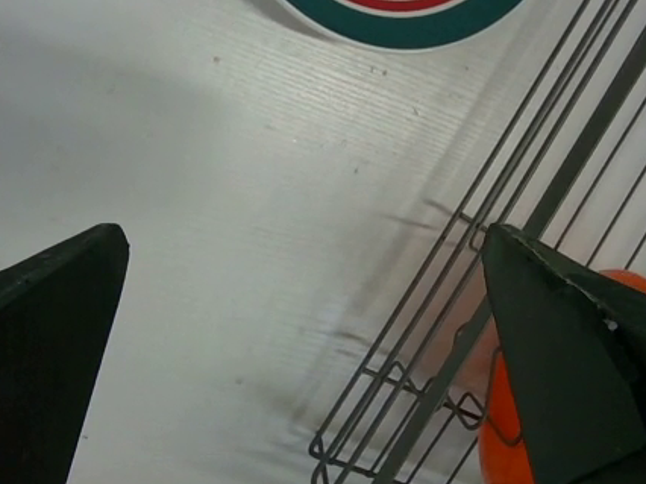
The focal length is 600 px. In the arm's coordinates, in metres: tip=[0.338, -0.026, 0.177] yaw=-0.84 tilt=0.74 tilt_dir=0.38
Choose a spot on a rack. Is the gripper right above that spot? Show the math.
Rack: at (645, 155)
Where the gripper would land: (215, 141)
Offset right in the picture ≈ 0.285 m
Offset up in the picture ≈ -0.023 m
Picture right, in the arm's axes = (cos(yaw), sin(yaw)) = (cos(-0.84), sin(-0.84)) = (0.667, -0.745)
Picture up, in the arm's axes = (-sin(yaw), cos(yaw)) = (0.745, 0.667)
Move = offset right * picture right + offset up * picture up = 0.285 * (0.667, -0.745) + (-0.023) * (0.745, 0.667) = (0.173, -0.228) m
Target = tip + move = (0.338, -0.026) + (0.173, -0.228) = (0.511, -0.254) m
Length of the move = sqrt(0.173^2 + (-0.228)^2) = 0.286 m
Lined up (within 0.02 m)? 0.286 >= 0.02, so no
